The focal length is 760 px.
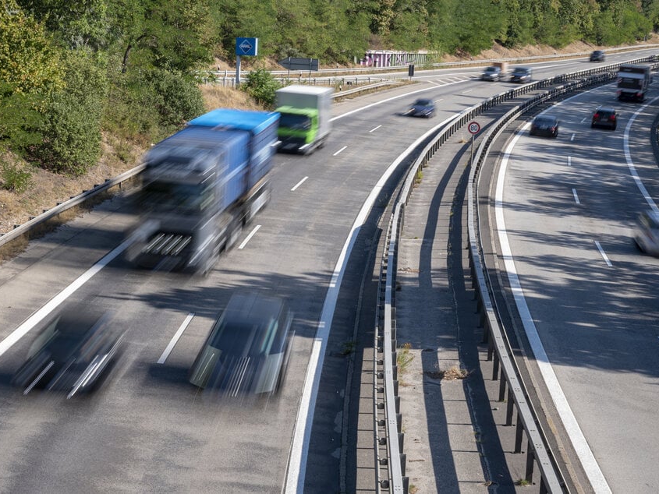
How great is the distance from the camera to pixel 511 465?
1233 centimetres

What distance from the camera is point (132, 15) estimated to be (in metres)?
39.2

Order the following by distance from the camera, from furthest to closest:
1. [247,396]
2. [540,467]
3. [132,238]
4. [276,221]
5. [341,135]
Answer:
[341,135] > [276,221] > [132,238] > [247,396] > [540,467]

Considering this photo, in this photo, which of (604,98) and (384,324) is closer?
(384,324)

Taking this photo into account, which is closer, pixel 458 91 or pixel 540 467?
pixel 540 467

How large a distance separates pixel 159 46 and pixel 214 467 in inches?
1260

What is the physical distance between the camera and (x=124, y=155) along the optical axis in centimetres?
3287

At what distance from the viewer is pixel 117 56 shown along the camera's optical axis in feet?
133

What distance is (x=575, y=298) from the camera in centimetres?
2092

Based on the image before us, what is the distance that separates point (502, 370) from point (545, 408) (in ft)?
4.56

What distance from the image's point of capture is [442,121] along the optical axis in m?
52.3

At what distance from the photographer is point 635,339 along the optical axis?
18.3m

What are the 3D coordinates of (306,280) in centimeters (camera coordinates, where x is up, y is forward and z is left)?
(-96, 2127, 64)

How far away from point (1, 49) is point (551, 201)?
2254 cm

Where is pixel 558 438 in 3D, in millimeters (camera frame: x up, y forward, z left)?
(-3435, 13509, -4114)

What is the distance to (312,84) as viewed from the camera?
6155 centimetres

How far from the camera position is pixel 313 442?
43.9 feet

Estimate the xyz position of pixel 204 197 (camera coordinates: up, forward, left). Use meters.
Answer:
(1.31, 20.05, 3.31)

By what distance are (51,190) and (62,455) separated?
17642 mm

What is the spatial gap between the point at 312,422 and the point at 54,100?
796 inches

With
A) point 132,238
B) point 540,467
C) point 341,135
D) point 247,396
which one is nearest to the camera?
point 540,467

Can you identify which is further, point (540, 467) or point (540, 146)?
point (540, 146)

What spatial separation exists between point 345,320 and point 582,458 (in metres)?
7.38
